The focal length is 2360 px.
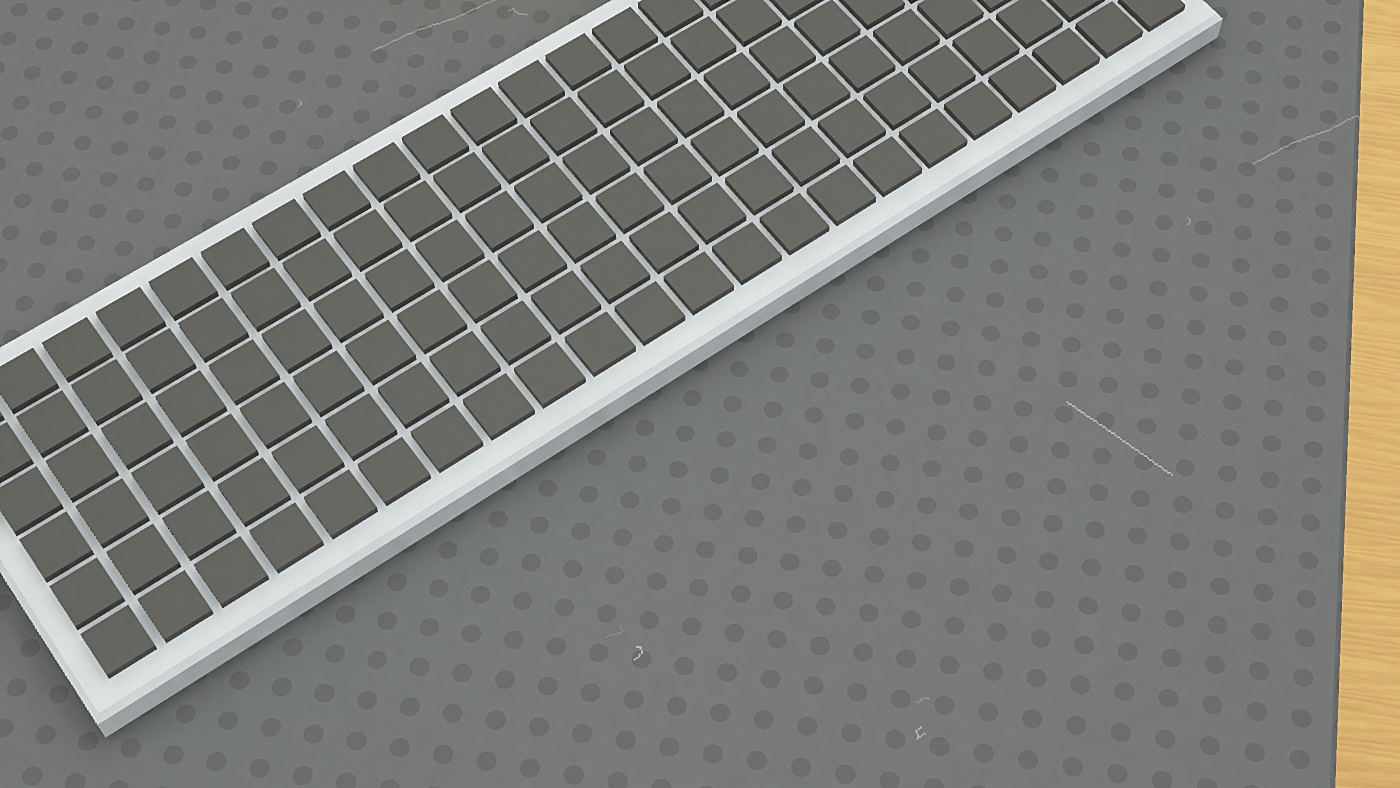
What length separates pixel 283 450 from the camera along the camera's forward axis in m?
0.717

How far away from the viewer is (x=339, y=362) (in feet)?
2.403

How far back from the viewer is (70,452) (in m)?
0.717

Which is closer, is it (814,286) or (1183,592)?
(1183,592)

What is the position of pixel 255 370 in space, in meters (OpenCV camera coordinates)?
(-0.138, -0.007, 0.731)

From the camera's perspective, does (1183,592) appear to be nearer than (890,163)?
Yes

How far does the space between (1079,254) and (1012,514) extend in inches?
3.89

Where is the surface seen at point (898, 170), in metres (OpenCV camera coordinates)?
(0.065, -0.073, 0.766)

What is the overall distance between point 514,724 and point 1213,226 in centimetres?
28.3

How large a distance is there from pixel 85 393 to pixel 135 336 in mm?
24

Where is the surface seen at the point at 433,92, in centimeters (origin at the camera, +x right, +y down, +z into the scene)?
(-9.1, -10.3, 80.5)

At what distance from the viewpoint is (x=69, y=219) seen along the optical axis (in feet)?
2.560

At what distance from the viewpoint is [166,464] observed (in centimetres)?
71.5

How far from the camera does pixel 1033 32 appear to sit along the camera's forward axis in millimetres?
794

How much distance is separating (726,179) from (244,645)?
214mm

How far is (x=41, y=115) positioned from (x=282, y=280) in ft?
0.398

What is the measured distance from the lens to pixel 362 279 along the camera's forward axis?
75.1 centimetres

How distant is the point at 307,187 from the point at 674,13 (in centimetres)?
13.8

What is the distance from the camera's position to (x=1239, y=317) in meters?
0.757

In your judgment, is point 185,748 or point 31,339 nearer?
point 185,748

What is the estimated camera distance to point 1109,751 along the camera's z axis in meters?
0.685
